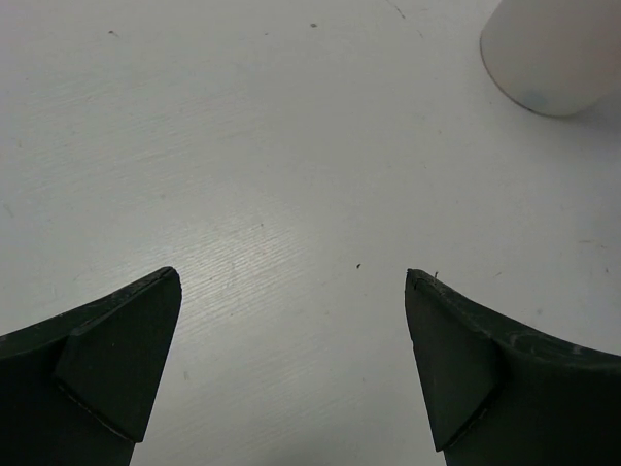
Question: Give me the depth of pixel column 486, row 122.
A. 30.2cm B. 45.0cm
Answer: B

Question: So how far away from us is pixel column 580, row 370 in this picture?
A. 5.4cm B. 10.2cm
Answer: A

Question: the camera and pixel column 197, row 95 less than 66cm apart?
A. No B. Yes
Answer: B

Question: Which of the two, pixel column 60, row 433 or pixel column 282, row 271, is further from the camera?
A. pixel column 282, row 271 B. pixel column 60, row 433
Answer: A

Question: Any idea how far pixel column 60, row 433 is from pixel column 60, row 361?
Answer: 1.4cm

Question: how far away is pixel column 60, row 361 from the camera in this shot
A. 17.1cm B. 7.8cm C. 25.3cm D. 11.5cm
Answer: B

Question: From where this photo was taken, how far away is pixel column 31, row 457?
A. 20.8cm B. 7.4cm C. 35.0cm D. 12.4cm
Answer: B

